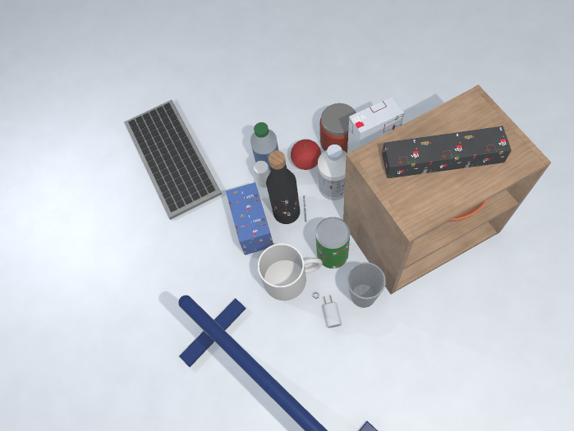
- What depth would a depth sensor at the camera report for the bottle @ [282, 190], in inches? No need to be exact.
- 40 inches.
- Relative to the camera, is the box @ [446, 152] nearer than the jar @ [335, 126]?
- Yes.
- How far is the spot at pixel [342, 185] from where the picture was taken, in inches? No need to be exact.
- 44 inches.
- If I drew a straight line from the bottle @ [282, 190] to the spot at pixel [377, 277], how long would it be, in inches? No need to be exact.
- 10 inches.
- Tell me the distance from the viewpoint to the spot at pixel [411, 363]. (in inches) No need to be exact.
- 40 inches.
